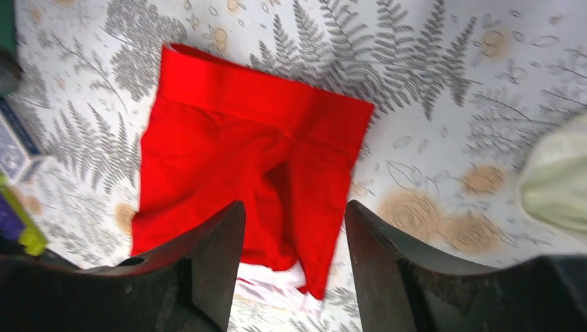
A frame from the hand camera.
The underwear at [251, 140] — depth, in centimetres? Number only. 22.8
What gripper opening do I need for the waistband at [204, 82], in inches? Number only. 1.4
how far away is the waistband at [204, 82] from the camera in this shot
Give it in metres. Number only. 0.221
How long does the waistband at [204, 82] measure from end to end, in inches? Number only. 6.2
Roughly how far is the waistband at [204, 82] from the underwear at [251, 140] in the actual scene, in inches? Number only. 2.1
